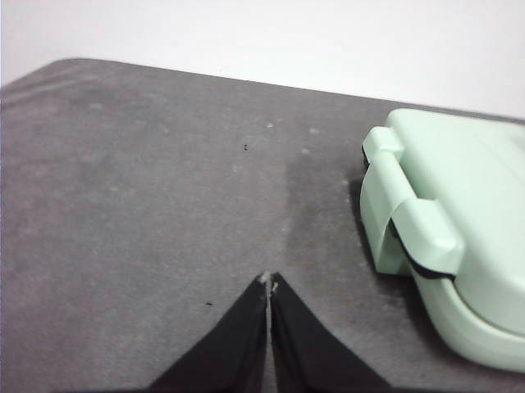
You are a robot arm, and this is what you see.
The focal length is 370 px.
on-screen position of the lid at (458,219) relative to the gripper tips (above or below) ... above
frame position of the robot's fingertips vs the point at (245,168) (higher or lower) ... lower
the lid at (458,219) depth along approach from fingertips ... 0.108 m
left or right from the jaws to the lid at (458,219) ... right
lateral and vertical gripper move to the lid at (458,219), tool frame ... right 0.117 m / down 0.023 m
